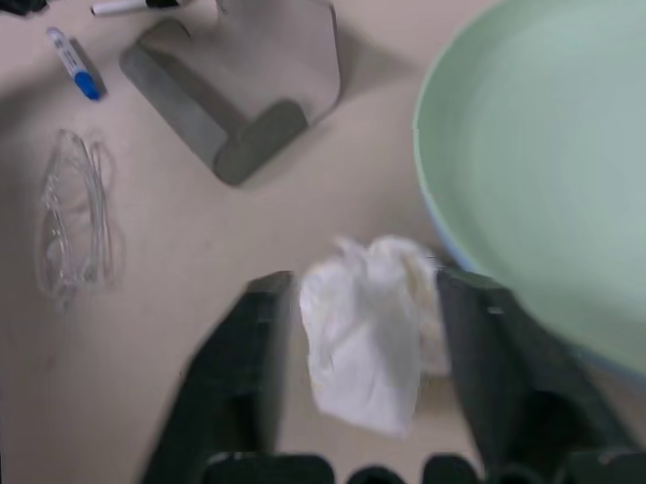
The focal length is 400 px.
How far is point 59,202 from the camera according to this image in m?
0.25

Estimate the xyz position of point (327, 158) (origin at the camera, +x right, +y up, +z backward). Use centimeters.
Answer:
(0.5, 4.4, -20.9)

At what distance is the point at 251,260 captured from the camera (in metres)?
0.19

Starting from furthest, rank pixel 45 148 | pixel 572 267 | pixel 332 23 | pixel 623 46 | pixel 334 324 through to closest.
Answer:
1. pixel 45 148
2. pixel 332 23
3. pixel 623 46
4. pixel 572 267
5. pixel 334 324

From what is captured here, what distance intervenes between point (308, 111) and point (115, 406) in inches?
7.07

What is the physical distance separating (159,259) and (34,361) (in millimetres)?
81

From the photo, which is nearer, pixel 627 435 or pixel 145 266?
pixel 627 435

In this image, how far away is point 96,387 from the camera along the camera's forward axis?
18.5 cm

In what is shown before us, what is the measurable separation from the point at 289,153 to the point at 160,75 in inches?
3.77

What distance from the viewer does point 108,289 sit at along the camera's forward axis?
0.688 ft

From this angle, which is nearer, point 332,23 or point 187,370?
point 187,370

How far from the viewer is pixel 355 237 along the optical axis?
0.602ft

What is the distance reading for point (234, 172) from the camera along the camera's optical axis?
0.687ft

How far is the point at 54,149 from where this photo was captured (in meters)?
0.28

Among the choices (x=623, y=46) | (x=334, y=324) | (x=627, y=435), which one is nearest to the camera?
(x=627, y=435)

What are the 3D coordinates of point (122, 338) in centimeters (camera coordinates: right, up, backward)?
(-9.6, -4.7, -19.3)

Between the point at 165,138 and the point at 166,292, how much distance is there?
4.38 inches

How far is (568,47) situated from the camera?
182 mm

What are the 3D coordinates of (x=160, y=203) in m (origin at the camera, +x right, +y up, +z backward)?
(-0.091, 0.023, -0.229)

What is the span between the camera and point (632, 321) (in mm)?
133

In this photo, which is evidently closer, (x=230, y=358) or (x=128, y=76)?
(x=230, y=358)

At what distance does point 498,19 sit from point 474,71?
0.02 m

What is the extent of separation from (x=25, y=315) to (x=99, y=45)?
241 millimetres
